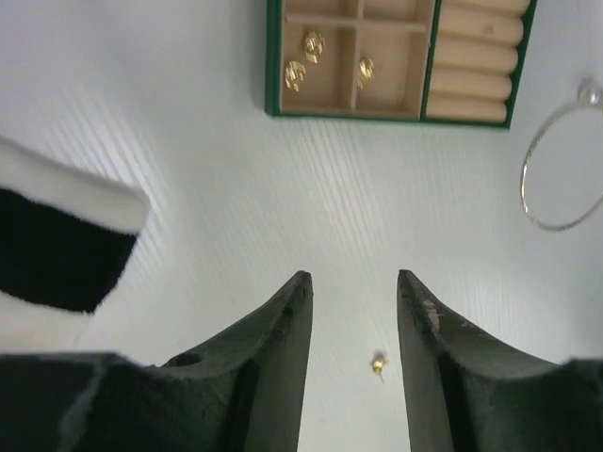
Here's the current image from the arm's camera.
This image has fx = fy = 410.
**What left-right shift would put the TCP in line with the tiny stud earring at x=315, y=41 (centimeters)? Format: JSON Positive means left.**
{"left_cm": 2.0}

**Align with the green case at x=383, y=30: left or right? Format: JSON**
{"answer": "right"}

**Is the tiny stud earring at x=315, y=41 beyond where the jaws end up after a 9.7cm advance along their pointing direction? Format: JSON**
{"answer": true}

**How much more forward travel do the fingers need to be level with the green case at x=383, y=30 (centimeters)? Format: JSON**
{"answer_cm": 14.8}

